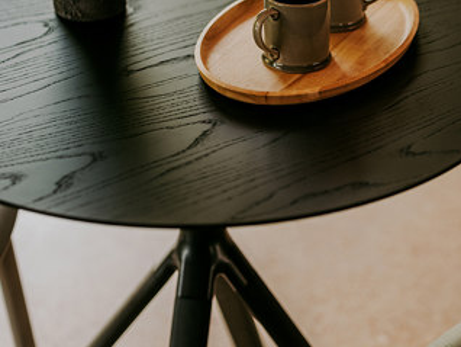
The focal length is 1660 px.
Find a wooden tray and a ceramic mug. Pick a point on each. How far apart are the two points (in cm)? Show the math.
Wooden tray: at (338, 76), depth ≈ 192.7 cm
Ceramic mug: at (295, 26), depth ≈ 191.3 cm
Offset in the image plane ≈ 7.6 cm
Depth offset = 192.7 - 191.3 = 1.4 cm
Total distance = sqrt(offset in the image plane^2 + depth offset^2) = sqrt(7.6^2 + 1.4^2) = 7.7 cm
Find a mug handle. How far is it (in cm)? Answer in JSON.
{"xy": [258, 32], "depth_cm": 192.5}
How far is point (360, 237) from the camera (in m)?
2.752
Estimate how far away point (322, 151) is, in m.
1.818
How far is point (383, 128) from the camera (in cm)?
185.5
